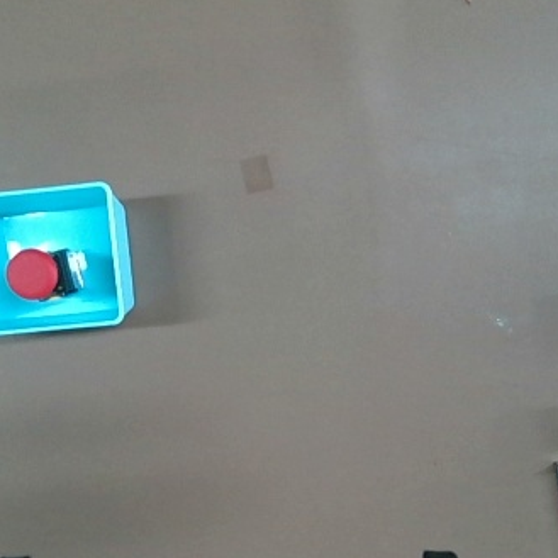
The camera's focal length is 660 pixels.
**Question:** need width of the red button
Give it in metres.
**Answer:** 0.038 m.

